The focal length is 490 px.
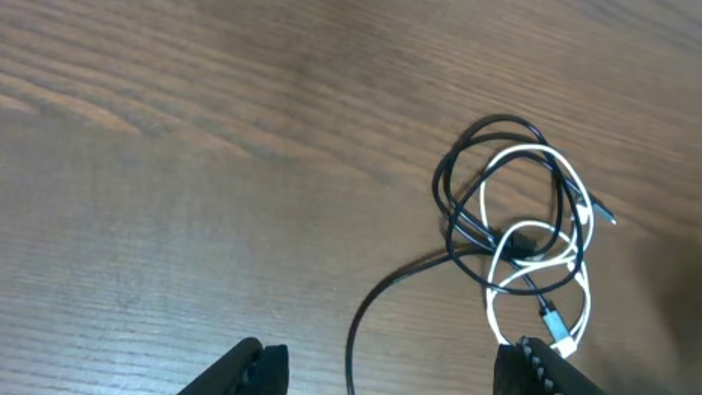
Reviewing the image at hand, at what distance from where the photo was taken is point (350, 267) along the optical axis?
365 millimetres

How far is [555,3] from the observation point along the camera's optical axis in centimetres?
42.6

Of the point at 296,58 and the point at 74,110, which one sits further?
the point at 296,58

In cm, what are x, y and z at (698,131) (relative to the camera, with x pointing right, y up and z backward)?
(34.5, 6.5, -45.4)

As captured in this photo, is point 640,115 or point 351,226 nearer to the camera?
point 351,226

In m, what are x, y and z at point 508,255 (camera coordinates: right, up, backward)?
(0.131, -0.048, -0.395)

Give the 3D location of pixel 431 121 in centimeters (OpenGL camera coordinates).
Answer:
(6.5, 6.1, -38.9)

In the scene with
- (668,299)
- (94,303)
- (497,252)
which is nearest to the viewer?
(94,303)

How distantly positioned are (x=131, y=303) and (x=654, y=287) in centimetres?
43.3

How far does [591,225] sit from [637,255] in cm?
5.9

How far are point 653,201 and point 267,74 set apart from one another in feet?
1.192

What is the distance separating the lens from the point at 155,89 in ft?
1.131

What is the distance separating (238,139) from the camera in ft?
1.163

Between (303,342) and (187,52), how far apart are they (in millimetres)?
220

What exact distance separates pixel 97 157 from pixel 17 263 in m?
0.079

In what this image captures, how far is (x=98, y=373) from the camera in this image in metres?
0.324

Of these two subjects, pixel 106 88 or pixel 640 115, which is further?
pixel 640 115

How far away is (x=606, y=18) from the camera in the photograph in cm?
43.8

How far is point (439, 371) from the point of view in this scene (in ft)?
1.230

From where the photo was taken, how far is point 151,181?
340 mm

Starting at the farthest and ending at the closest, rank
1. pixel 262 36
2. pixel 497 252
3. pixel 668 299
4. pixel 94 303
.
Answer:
pixel 668 299 → pixel 497 252 → pixel 262 36 → pixel 94 303

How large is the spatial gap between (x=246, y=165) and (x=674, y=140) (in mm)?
399

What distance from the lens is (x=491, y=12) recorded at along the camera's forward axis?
0.410 meters
